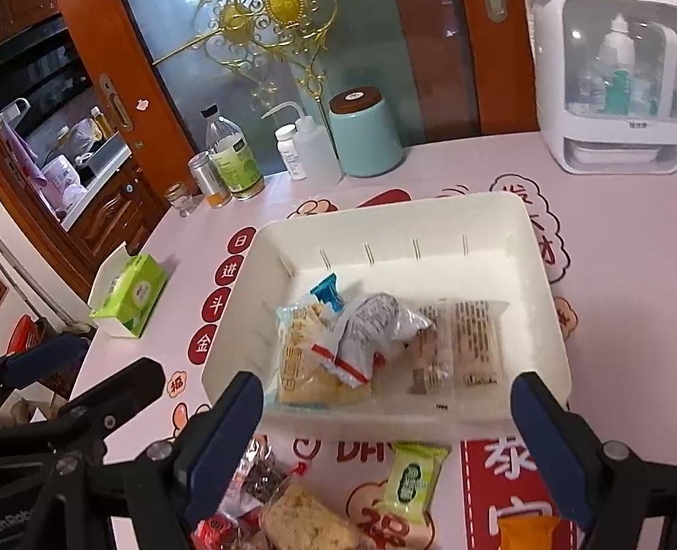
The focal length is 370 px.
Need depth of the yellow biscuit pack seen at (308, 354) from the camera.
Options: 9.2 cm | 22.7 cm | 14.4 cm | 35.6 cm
35.6 cm
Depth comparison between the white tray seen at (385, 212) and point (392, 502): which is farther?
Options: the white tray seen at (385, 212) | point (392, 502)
the white tray seen at (385, 212)
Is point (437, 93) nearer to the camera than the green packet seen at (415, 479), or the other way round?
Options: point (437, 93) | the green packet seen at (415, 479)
the green packet seen at (415, 479)
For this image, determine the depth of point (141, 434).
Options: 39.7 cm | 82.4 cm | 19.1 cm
39.7 cm
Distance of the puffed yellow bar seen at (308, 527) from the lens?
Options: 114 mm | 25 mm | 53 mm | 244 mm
244 mm
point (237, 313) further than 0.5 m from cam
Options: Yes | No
No
